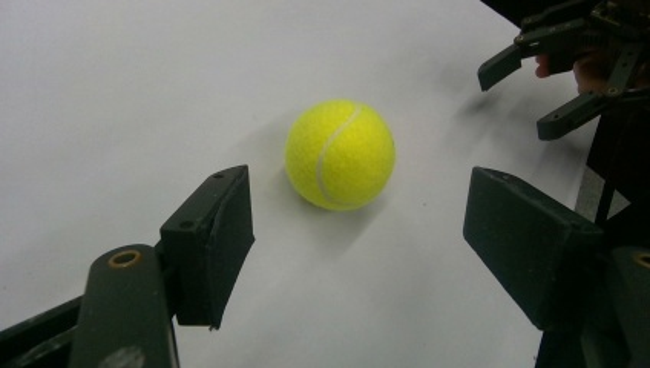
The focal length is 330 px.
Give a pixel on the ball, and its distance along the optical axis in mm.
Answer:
(342, 154), 173 mm

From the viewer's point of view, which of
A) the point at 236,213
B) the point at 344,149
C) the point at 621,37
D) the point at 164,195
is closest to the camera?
the point at 236,213

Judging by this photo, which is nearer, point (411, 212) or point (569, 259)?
point (569, 259)

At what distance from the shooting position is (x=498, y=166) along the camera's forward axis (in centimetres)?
30.0

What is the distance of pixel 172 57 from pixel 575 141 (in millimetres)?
400

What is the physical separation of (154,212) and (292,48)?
18.4cm

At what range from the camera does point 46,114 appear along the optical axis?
198 millimetres

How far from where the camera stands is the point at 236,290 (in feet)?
0.594

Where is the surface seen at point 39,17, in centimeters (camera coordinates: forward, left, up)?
(22.9, 19.8, 11.5)

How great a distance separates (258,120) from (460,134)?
184mm

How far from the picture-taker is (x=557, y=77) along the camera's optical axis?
0.411 metres

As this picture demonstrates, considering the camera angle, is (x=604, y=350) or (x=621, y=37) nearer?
(x=604, y=350)

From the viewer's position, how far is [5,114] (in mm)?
191

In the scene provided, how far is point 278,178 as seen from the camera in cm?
22.3

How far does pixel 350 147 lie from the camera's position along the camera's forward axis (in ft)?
0.568

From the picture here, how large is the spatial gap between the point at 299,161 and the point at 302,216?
47mm

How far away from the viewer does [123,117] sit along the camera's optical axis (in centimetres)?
21.1

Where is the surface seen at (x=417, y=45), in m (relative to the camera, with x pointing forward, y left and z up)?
(0.355, -0.099, 0.149)
